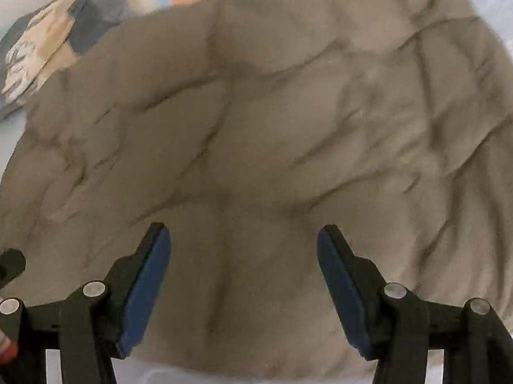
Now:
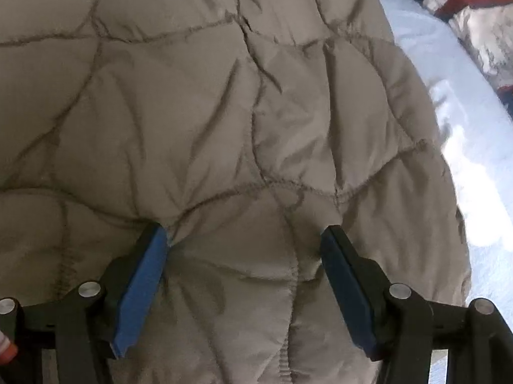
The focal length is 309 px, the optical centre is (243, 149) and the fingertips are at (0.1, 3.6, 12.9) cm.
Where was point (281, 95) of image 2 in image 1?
[385, 101]
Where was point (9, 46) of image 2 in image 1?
[154, 104]
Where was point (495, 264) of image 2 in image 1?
out of view
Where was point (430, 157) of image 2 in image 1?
out of view
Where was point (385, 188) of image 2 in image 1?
[481, 165]
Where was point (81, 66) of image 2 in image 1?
[216, 104]
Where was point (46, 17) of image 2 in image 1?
[176, 71]
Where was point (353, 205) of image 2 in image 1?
[458, 184]
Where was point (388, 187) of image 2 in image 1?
[484, 164]
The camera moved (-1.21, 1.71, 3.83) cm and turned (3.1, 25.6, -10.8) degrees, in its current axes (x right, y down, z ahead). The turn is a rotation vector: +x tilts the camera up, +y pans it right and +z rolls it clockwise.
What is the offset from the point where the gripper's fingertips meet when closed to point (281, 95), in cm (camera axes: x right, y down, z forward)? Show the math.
Same point in image 1: (385, 101)
Lens distortion: large, but it has little effect on this depth
Without the rotation = (385, 101) rotated by (-3.1, -25.6, 10.8) degrees = (243, 134)
Disparity in y = 134 - 95 = 39 px
Pixels from centre = 134 - 149 = -15 px
Depth = (focal length * move down - pixels from centre * move ahead) / disparity = (309 * 1.71 - (-15) * 3.83) / 39 = (528.39 - (-57.45)) / 39 = 585.84 / 39 = 15.0 cm
Right of the camera = (x - centre x) * depth / focal length = (281 - 243) * 15.0 / 309 = 1.8 cm
Down from the camera = (y - centre y) * depth / focal length = (95 - 149) * 15.0 / 309 = -2.6 cm
Offset = (right, down, depth) - fingertips = (1.8, -2.6, 15.0) - (0.1, 3.6, 12.9) = (1.7, -6.2, 2.1) cm
Between the fingers? no
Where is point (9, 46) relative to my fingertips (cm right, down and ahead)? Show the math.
Same point in image 1: (154, 104)
Lens distortion: too large to triangulate
Depth: about 13.5 cm
Right of the camera: about -13.8 cm
Down from the camera: about -6.1 cm
Offset = (right, down, depth) - fingertips = (-13.8, -6.1, 13.5) - (0.1, 3.6, 12.9) = (-13.9, -9.7, 0.6) cm
Between the fingers? no
